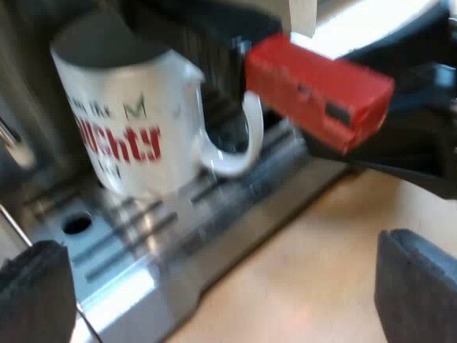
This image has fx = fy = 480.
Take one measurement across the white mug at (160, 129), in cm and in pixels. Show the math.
Real span ≈ 12.8 cm
Opposite edges: (57, 69), (238, 174)
Span in pixels = √((238 − 57)² + (174 − 69)²) = 209 px
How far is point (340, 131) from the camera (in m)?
0.143
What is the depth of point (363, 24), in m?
0.562
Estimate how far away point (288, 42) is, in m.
0.164
